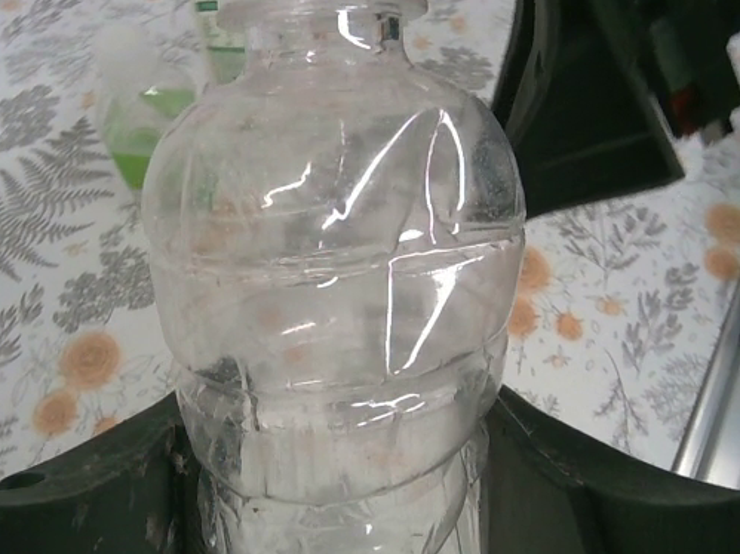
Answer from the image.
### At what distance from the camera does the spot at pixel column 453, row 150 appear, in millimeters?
83 millimeters.

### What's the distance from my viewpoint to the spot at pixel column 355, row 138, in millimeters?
Around 78 millimeters.

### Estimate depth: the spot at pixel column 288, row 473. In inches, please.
Estimated at 3.3 inches.

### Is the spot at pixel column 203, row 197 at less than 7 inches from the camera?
yes

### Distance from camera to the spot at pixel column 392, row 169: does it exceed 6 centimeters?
yes

